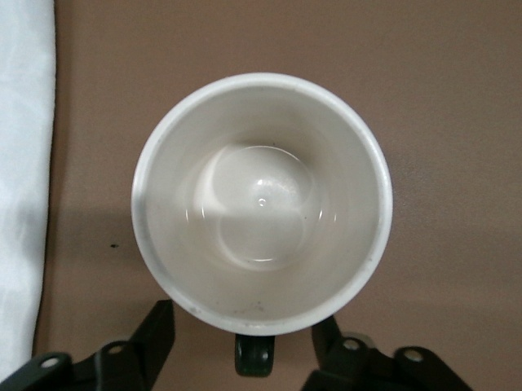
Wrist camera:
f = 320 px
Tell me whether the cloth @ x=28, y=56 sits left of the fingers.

yes

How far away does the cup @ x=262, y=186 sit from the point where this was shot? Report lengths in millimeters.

200 millimetres

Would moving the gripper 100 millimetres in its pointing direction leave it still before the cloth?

no

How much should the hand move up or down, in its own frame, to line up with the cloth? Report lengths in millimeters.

up by 147 millimetres

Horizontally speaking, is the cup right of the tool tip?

yes

